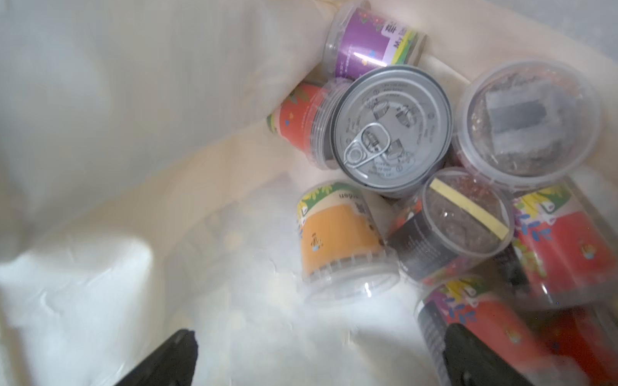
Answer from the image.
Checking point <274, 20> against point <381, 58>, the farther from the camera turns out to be point <381, 58>.
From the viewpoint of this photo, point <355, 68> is 7.9 inches away.
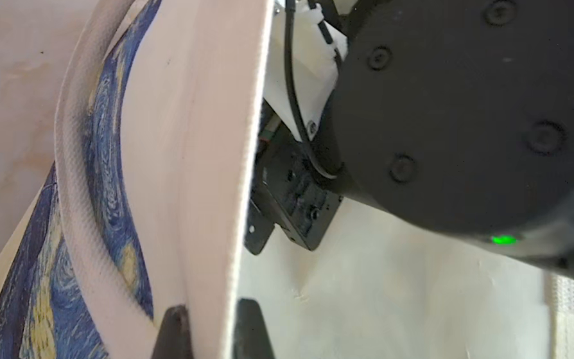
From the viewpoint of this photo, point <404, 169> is 4.3 inches away.
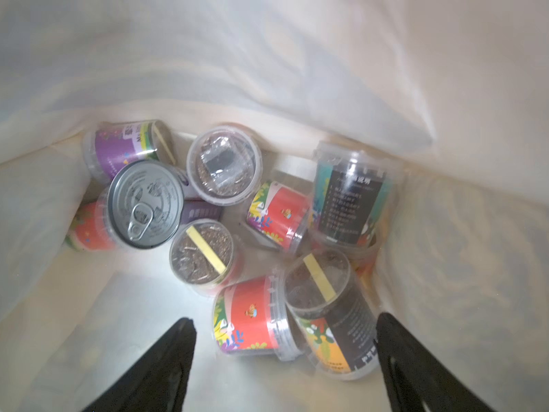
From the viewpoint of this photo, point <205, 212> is 9.1 inches away.
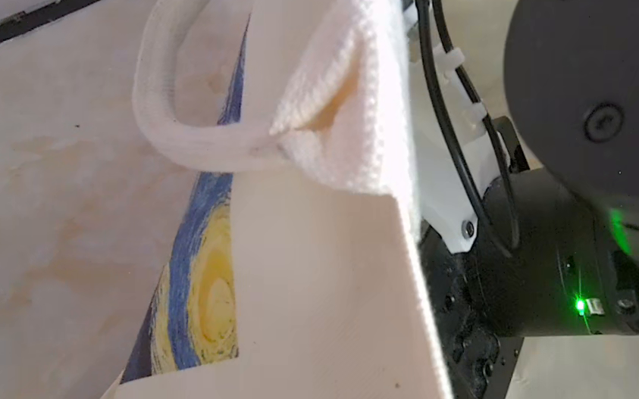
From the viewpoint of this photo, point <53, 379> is 14.0 inches away.
